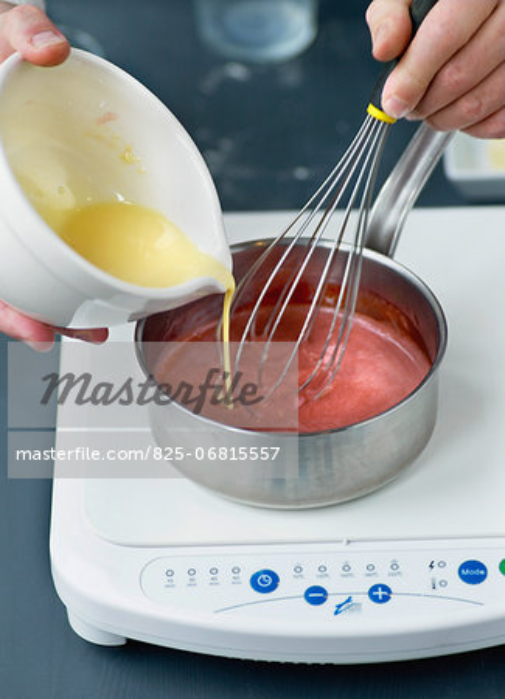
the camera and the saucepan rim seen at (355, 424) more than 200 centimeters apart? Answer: No.
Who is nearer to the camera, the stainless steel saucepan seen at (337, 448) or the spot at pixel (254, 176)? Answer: Should be the stainless steel saucepan seen at (337, 448).
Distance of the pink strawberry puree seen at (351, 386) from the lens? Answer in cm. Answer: It's roughly 86.9 centimeters from the lens.
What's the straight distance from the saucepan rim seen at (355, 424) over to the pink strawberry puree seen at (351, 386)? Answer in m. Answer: Around 0.097 meters, point to point.
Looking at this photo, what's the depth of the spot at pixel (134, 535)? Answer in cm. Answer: It's 82.2 centimeters away.
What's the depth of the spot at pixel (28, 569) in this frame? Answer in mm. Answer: Estimated at 873 millimeters.
